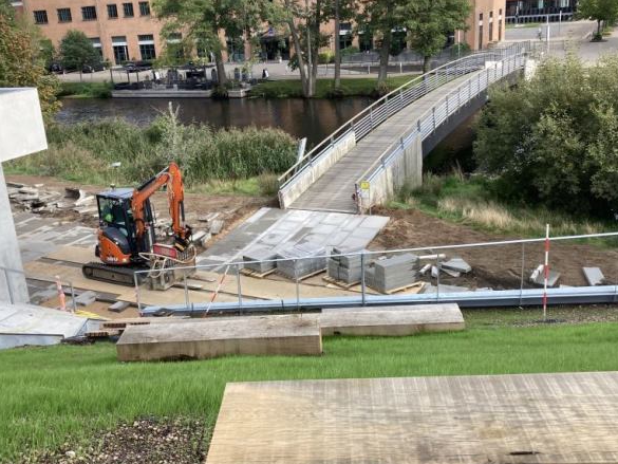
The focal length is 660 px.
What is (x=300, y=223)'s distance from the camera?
70.3 feet

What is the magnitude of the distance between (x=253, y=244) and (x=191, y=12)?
1480 inches

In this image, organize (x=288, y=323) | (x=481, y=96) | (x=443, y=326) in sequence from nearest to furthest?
(x=288, y=323), (x=443, y=326), (x=481, y=96)

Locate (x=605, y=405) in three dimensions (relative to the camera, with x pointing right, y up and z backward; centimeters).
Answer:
(158, -92, -361)

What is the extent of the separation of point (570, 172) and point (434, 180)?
21.7ft

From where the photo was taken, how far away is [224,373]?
6.10 m

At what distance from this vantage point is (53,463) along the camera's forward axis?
15.0 feet

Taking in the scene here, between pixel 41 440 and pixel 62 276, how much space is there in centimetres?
1395

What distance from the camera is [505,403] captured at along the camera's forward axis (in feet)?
12.1

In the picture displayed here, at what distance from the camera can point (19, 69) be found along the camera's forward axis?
35.9 metres

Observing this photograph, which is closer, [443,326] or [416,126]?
[443,326]

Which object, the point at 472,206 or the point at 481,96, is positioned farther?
the point at 481,96

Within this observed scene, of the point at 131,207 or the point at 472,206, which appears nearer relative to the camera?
the point at 131,207

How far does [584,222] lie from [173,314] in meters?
15.9

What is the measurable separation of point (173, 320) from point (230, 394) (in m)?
7.07

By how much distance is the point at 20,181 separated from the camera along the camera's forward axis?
2943 centimetres

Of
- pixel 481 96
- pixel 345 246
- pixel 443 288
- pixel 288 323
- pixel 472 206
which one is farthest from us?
pixel 481 96

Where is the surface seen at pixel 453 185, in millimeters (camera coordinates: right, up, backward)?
(6281, 2027, -28950)

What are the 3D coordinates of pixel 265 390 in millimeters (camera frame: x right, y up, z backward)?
(-259, -943, -3922)

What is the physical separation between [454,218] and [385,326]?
45.0ft

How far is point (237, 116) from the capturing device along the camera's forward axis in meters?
55.3

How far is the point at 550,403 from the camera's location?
366 centimetres

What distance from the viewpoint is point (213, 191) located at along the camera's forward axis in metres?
27.3
